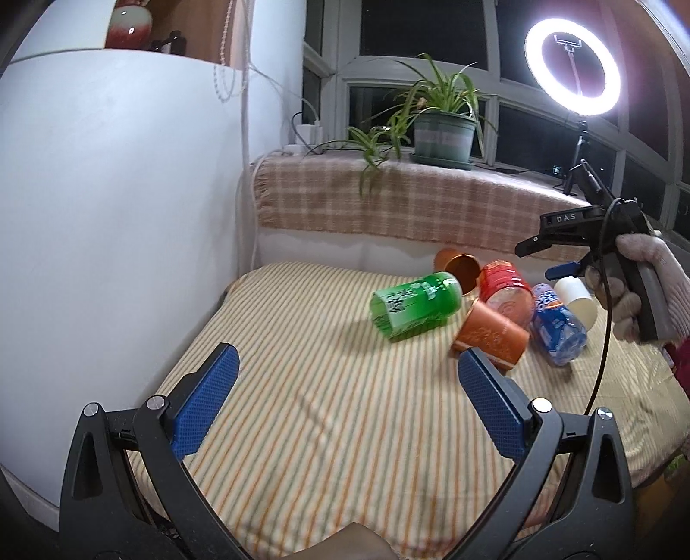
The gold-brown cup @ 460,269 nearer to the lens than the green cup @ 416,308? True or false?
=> false
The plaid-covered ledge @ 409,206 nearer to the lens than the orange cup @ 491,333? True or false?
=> false
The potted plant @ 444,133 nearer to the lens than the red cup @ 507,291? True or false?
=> false
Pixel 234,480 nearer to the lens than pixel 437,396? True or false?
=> true
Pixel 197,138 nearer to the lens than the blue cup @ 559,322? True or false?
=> false
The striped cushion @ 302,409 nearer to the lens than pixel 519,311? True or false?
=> true
